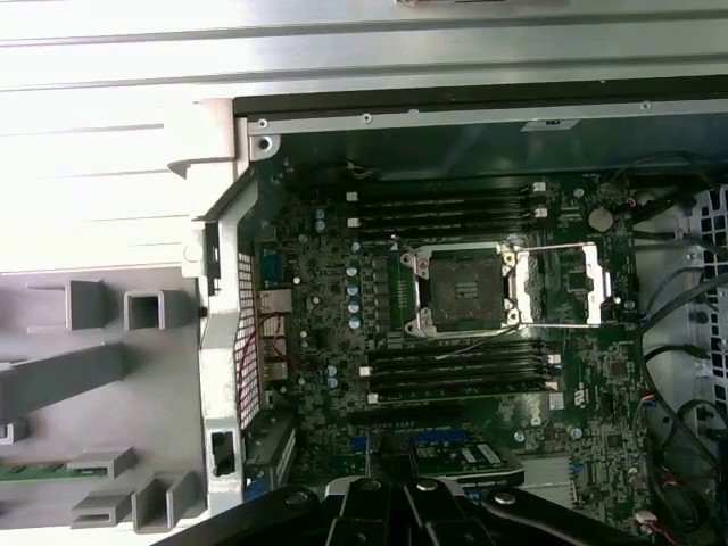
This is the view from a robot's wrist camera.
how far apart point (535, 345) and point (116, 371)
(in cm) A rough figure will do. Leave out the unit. 34
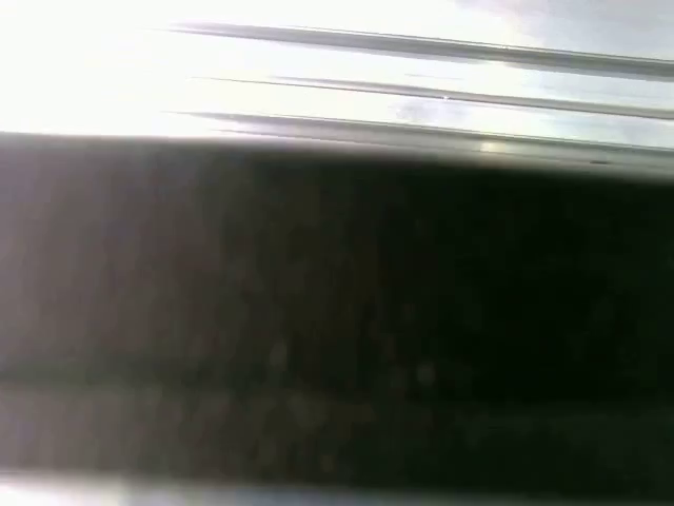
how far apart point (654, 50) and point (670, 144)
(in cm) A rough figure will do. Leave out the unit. 4
